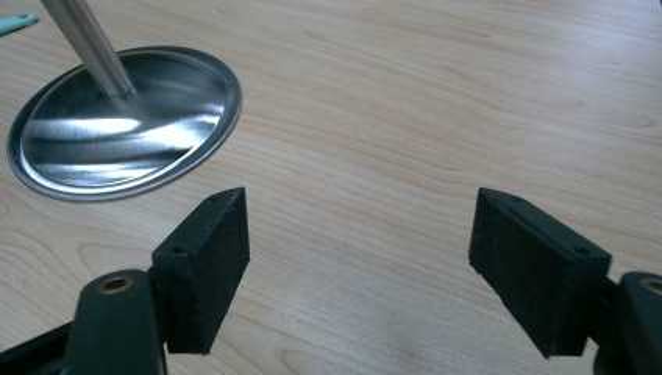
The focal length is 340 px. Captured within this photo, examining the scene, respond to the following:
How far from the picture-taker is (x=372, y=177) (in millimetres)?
196

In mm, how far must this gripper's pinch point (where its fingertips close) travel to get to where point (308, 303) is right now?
65

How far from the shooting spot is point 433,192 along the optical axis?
189mm

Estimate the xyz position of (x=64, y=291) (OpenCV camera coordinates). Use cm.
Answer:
(-12.5, 4.9, 15.8)

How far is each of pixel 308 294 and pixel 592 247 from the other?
11.5 cm

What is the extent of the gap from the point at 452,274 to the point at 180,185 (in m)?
0.15

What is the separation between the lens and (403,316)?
0.495 ft

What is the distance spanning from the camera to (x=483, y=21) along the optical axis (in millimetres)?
293

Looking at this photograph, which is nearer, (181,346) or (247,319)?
(181,346)

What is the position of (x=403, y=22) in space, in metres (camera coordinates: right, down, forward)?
(0.064, -0.143, 0.293)

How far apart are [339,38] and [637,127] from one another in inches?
8.56

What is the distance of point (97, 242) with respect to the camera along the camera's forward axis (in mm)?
172

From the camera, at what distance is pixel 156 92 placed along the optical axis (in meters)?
0.22

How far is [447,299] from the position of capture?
6.10 inches

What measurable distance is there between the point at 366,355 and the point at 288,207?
8.3 centimetres

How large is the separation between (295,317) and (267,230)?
47mm

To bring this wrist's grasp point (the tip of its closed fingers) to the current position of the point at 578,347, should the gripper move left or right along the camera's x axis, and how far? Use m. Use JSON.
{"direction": "right", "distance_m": 0.043}

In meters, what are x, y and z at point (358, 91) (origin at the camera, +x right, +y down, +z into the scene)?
(0.020, -0.068, 0.240)

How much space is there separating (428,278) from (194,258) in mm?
123

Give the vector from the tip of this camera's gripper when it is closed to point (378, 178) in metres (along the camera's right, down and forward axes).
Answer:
(0.019, -0.011, 0.083)

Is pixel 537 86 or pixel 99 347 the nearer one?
pixel 99 347

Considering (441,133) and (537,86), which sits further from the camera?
(537,86)

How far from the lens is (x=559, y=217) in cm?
17.9

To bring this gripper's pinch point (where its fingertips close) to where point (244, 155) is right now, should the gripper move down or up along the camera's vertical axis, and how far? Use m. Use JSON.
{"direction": "up", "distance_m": 0.026}

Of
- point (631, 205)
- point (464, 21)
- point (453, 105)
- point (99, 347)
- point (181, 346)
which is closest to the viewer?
point (99, 347)

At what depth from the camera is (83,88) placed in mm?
224

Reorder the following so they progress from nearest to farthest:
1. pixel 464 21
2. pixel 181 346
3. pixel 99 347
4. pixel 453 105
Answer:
pixel 99 347
pixel 181 346
pixel 453 105
pixel 464 21
